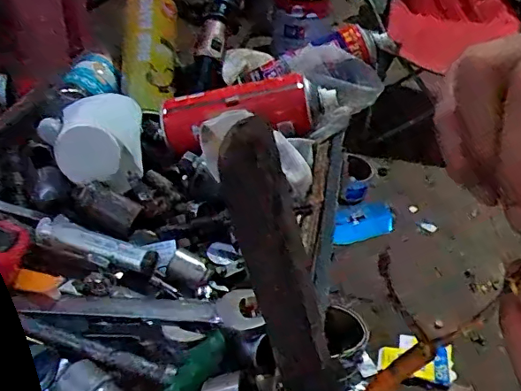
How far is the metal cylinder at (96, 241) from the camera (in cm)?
42.4
